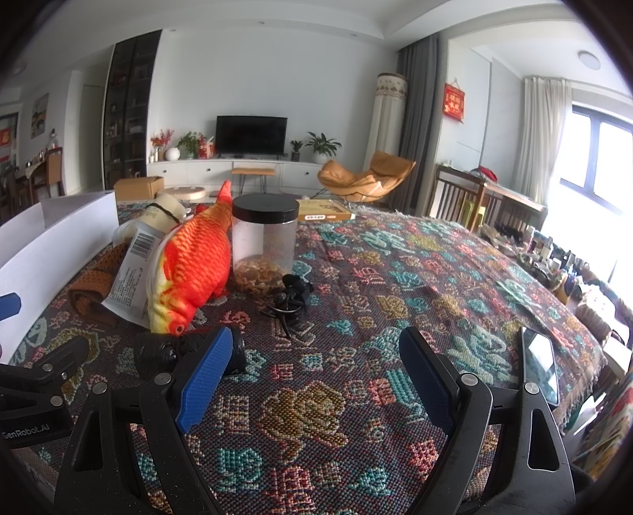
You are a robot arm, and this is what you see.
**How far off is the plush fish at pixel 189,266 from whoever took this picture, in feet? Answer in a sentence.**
It's about 0.7 ft away.

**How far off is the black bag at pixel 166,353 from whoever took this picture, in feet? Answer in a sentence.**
It's about 0.6 ft away.

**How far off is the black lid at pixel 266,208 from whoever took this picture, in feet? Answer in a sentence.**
It's about 0.9 ft away.

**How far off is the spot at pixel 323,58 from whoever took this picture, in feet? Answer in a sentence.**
It's about 7.3 ft away.

